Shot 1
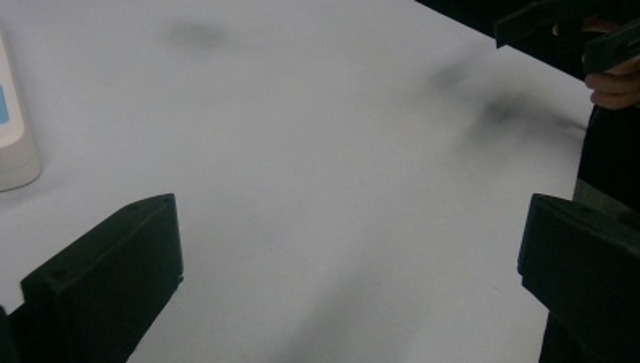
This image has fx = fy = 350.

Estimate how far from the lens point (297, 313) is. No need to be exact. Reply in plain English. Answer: Close to 0.17 m.
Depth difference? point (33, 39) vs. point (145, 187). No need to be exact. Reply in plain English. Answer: Point (33, 39) is farther by 0.06 m.
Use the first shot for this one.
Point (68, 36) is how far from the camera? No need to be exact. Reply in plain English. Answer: Estimated at 0.27 m.
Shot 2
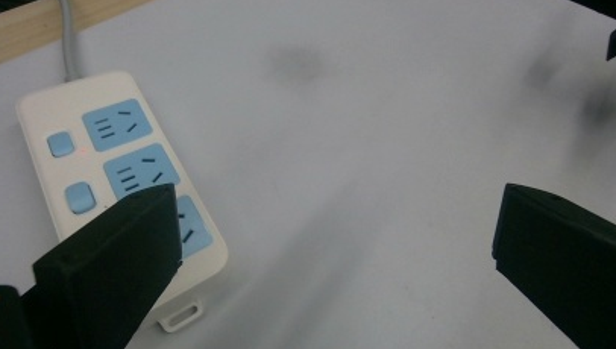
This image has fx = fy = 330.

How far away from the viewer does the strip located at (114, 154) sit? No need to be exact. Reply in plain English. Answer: Roughly 0.19 m from the viewpoint.
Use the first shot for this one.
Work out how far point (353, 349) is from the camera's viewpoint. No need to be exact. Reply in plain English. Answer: Point (353, 349) sits about 0.16 m away.
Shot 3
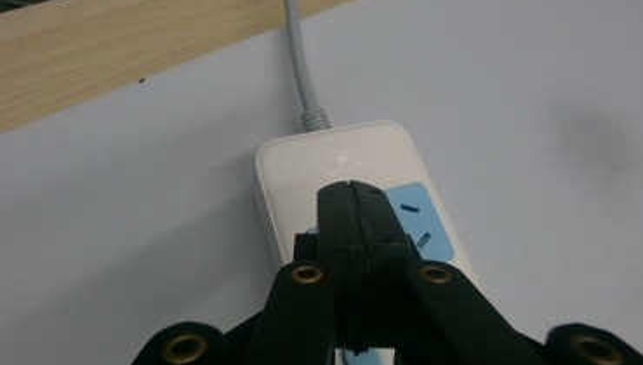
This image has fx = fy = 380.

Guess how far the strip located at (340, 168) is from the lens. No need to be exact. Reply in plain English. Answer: Close to 0.15 m.
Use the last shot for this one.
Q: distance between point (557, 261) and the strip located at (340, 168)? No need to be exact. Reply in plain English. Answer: 0.12 m or so.
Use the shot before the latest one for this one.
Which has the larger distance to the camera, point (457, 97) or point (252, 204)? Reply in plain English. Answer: My answer is point (457, 97).
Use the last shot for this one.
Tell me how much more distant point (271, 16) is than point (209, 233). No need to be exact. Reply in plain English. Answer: Close to 0.09 m.
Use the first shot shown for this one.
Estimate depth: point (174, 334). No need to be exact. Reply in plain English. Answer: Roughly 0.15 m.
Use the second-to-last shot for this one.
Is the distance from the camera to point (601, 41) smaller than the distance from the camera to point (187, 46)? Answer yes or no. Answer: No.
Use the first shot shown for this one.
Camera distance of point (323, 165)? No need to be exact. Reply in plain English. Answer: That's 0.25 m.
